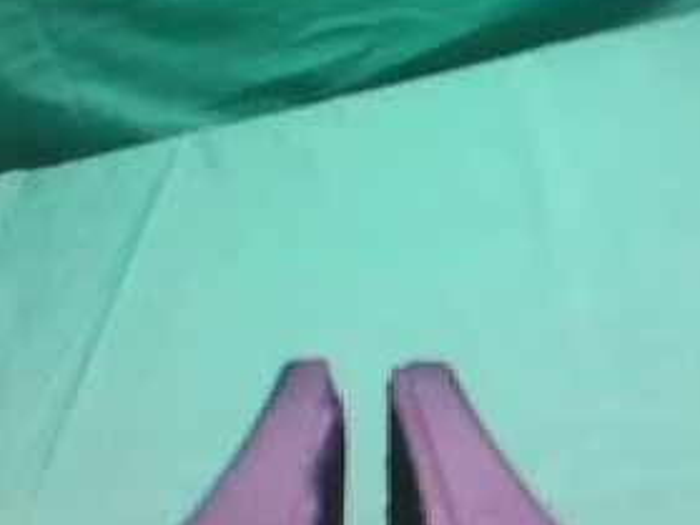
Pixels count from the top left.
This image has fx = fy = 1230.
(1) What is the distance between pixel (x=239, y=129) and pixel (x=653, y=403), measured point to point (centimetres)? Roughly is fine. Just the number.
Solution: 37
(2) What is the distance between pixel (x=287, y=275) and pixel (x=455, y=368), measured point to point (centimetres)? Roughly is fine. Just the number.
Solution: 13
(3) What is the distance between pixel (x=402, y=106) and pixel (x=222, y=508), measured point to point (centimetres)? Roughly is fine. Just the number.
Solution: 63
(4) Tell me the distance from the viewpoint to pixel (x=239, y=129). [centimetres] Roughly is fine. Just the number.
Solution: 76
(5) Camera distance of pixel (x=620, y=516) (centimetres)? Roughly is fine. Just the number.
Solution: 43
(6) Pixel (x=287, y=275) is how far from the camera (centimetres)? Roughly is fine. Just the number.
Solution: 62
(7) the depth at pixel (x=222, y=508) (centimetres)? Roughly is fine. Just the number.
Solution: 9
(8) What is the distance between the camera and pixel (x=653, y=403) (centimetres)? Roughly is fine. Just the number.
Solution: 47
